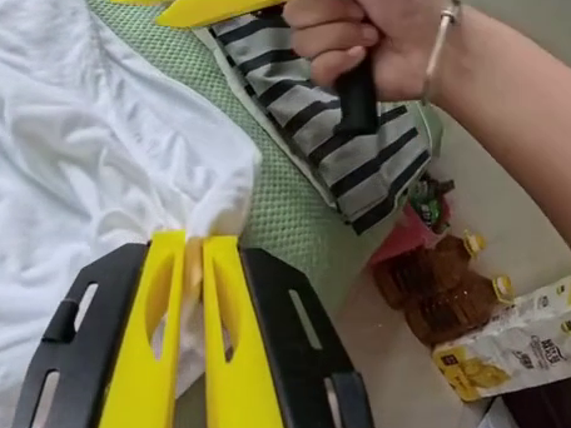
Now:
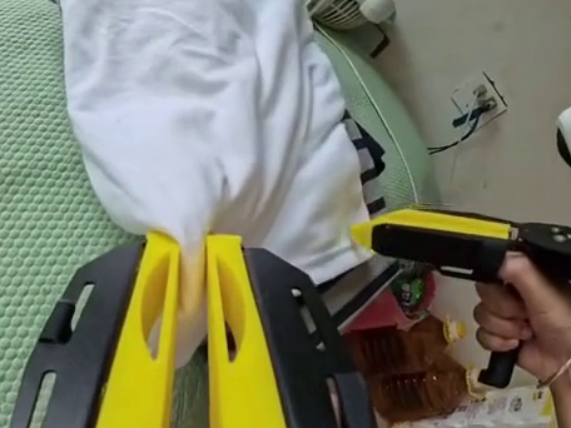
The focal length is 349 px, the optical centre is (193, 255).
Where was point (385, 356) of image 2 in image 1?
[417, 279]
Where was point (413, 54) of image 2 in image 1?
hidden
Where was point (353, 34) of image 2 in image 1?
out of view
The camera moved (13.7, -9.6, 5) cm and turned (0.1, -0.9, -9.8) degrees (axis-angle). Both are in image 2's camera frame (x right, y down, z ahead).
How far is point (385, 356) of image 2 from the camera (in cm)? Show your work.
In image 1: (417, 279)
Lens distortion: too large to triangulate
Depth ≈ 94.3 cm
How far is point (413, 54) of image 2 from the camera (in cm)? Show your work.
In image 1: hidden, so can't triangulate
Depth ≈ 65.7 cm
